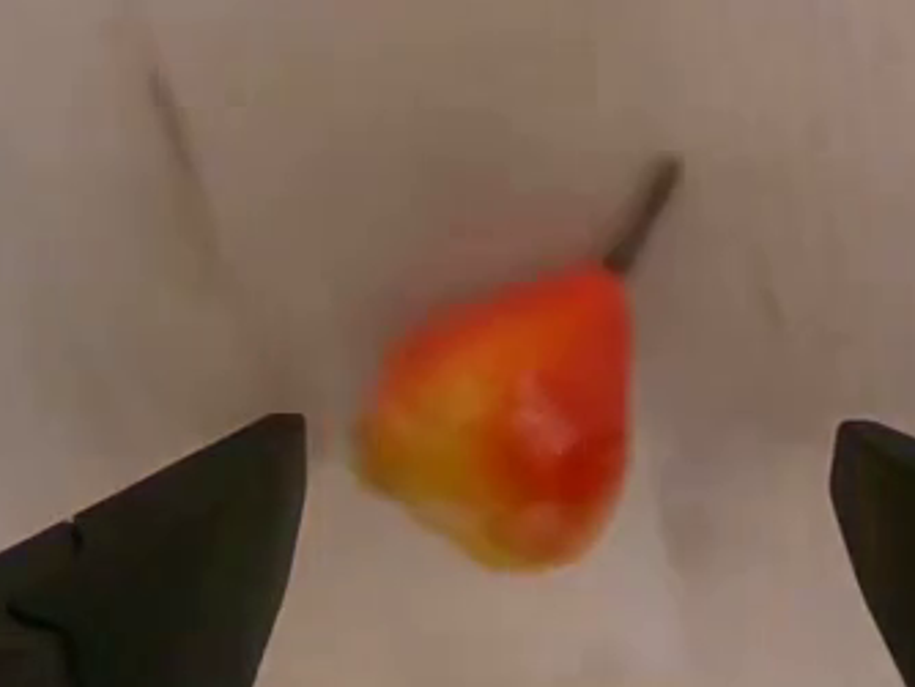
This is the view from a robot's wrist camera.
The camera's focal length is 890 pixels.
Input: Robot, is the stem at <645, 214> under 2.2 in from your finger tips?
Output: Yes.
